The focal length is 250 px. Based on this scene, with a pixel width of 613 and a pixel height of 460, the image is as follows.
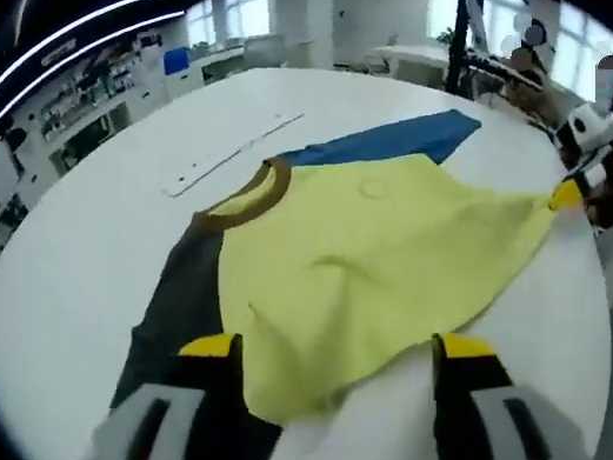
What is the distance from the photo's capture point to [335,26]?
3.82m

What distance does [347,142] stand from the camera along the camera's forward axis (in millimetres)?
346

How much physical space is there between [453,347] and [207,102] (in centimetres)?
76.5

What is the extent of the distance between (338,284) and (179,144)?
16.69 inches

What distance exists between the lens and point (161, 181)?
1.093 ft

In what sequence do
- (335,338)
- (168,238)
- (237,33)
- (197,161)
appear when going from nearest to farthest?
(335,338) < (168,238) < (197,161) < (237,33)

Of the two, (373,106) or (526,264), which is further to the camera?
(373,106)

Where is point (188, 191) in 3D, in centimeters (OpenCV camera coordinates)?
(-16.0, -5.2, 30.6)

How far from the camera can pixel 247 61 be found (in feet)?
6.94

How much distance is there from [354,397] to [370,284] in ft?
0.29

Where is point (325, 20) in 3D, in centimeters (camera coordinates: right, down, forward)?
(19.9, -370.8, 322.1)

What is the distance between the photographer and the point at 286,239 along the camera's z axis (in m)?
0.23

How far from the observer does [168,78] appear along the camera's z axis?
65.14 inches

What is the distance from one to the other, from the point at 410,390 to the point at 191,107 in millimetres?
786

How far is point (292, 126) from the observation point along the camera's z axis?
0.41 meters

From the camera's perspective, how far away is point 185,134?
1.497 feet

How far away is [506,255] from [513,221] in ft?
0.19

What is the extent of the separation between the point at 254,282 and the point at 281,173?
148mm

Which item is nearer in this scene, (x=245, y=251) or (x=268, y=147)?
(x=245, y=251)

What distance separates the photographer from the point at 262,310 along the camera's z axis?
0.582ft

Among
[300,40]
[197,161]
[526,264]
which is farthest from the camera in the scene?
[300,40]

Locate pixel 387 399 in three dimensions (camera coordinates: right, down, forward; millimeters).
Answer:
(50, 111, 128)

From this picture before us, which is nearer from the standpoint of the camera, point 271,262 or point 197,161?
point 271,262
